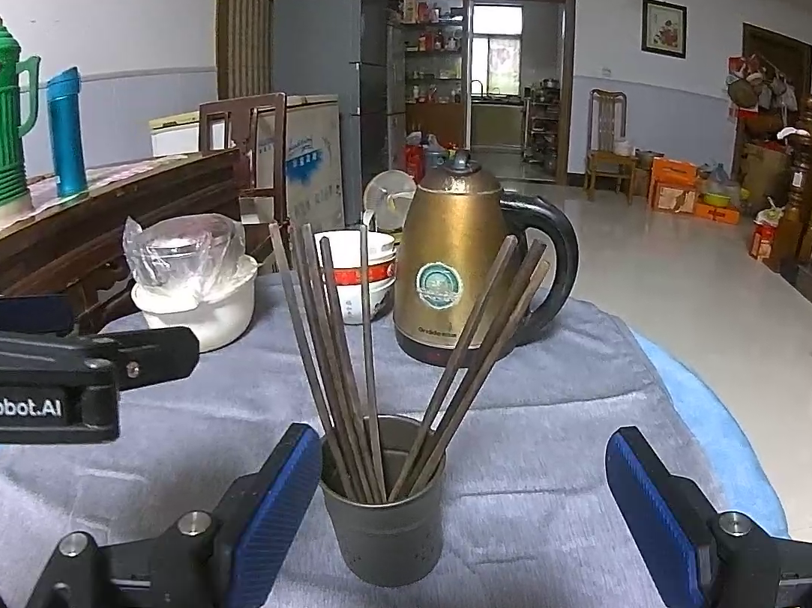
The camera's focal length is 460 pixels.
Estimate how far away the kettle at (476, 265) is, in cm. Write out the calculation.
Actual span ≈ 22.1 cm
Opposite edges: (416, 359), (522, 195)
Apparent span = √((522 - 416)² + (359 - 195)²) = 195 px
Distance = focal length × actual span / apparent span = 460 × 22.1 / 195 = 52.1 cm
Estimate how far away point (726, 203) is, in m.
3.741
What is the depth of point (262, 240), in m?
1.451
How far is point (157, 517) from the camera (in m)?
0.298
